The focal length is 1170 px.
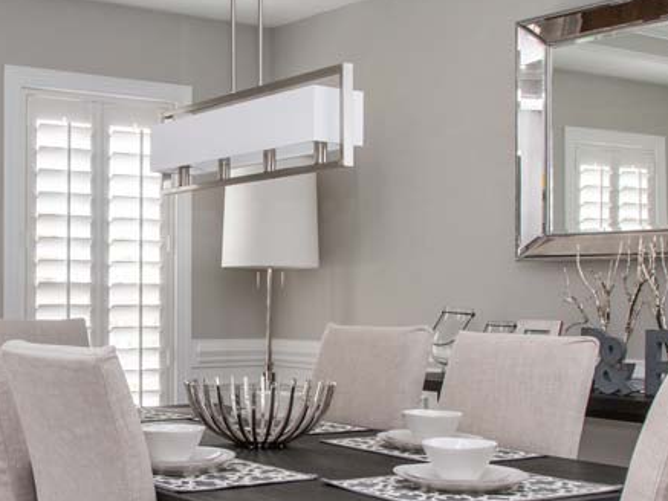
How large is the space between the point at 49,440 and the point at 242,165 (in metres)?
1.14

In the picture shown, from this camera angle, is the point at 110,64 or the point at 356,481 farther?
the point at 110,64

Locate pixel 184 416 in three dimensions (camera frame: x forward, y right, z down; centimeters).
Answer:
(339, -44, 49)

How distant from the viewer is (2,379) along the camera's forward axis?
2546 mm

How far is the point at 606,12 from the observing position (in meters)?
4.09

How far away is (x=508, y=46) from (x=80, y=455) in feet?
9.16

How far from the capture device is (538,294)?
14.1 feet

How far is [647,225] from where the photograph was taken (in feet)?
12.9

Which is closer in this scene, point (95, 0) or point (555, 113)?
point (555, 113)

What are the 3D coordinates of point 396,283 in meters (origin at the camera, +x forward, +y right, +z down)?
(4.92, 0.26, 0.14)

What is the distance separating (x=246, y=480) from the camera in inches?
93.9

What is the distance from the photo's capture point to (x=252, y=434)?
288 centimetres

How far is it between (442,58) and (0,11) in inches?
71.8

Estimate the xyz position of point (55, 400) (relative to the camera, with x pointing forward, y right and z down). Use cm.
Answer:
(220, -54, 29)

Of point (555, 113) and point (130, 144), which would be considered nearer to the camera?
point (555, 113)

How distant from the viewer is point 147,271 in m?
5.18

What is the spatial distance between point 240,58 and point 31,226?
135cm

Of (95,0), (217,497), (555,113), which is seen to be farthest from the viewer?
(95,0)

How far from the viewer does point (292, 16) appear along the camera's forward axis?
17.9 feet

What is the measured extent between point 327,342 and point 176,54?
2.05 metres

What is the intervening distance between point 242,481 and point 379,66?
2.99 metres

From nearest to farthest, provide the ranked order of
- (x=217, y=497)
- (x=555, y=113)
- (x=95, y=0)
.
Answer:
(x=217, y=497) < (x=555, y=113) < (x=95, y=0)

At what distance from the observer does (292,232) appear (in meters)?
5.02
